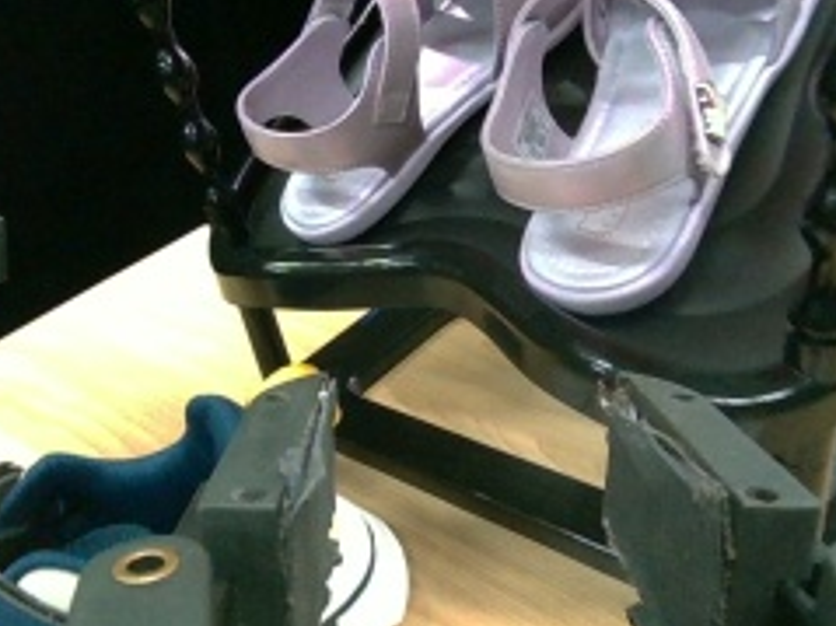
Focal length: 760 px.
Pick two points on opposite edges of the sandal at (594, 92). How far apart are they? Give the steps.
Physical span ≈ 7.1 cm
Endpoints: (509, 50), (728, 159)
Apparent span = √((728 − 509)² + (159 − 50)²) = 245 px
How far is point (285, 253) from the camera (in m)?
0.302
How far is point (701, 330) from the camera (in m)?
0.214
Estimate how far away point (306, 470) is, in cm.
8.4
